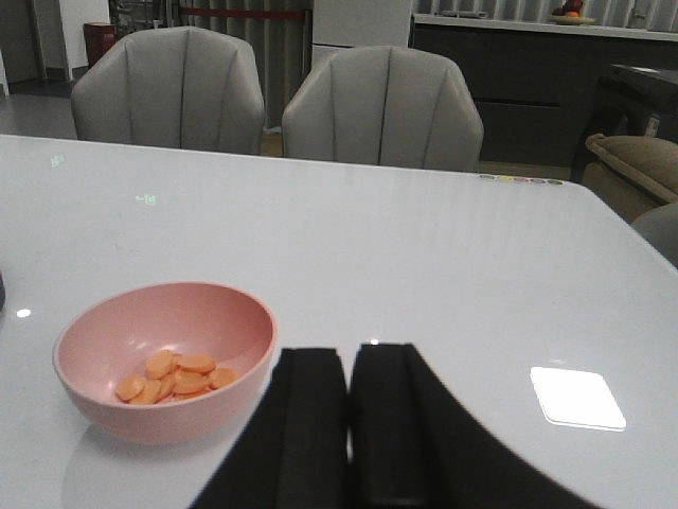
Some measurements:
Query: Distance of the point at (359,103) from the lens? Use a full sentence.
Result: The scene depth at the point at (359,103) is 132.5 centimeters.
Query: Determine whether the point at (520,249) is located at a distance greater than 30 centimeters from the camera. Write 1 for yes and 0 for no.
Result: 1
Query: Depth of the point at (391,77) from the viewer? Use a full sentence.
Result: The z-distance from the camera to the point at (391,77) is 132.6 centimeters.
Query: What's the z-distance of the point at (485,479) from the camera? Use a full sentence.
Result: The camera is separated from the point at (485,479) by 7.4 centimeters.
